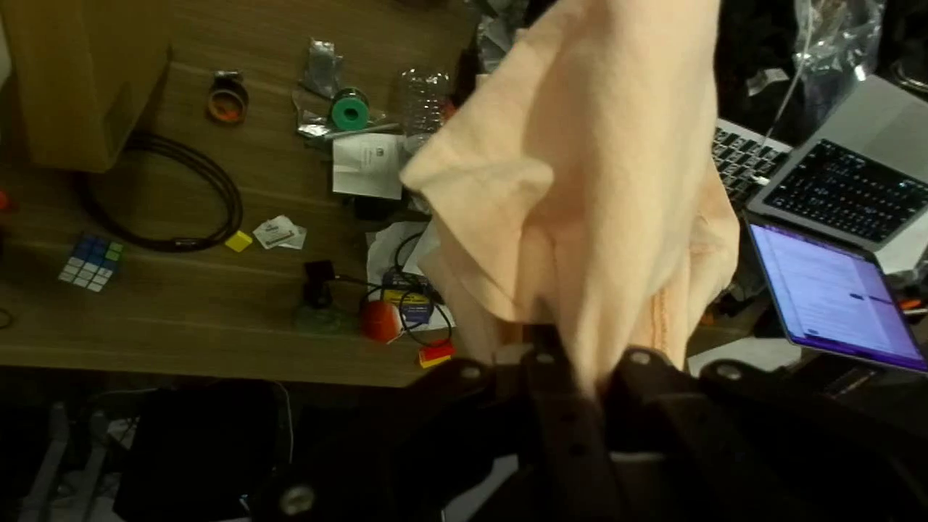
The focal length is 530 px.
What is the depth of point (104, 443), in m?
2.474
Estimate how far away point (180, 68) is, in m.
0.659
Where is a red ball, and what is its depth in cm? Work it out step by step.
Position in the image: (380, 320)
Edge pixels: (381, 301), (381, 343)
Size in the image = 343 - 301 = 42 px
Physical size ≈ 7.9 cm
Depth = focal length · physical size / size in the image = 530 · 7.9 / 42 = 99.7 cm
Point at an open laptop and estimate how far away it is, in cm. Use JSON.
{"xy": [834, 283], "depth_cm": 80.4}
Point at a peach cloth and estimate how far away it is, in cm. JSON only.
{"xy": [623, 145], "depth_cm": 12.1}
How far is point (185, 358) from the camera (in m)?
1.046
